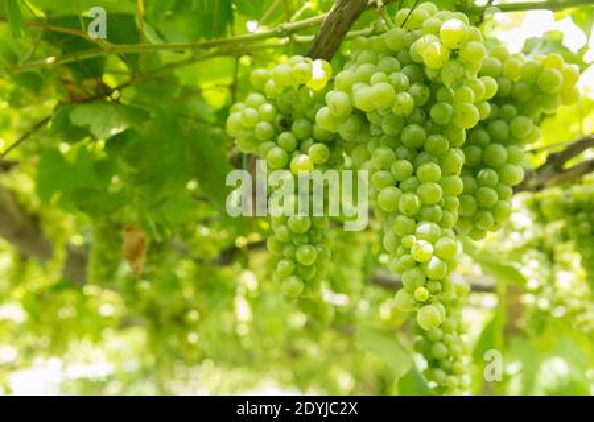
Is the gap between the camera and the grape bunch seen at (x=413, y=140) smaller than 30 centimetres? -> Nope.
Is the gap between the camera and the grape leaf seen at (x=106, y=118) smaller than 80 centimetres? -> Nope.
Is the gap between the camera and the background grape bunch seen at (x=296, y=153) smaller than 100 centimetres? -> Yep.
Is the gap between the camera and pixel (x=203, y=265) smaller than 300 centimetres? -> Yep.
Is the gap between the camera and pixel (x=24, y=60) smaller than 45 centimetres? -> Nope.
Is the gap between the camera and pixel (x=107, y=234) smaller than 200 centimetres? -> Yep.
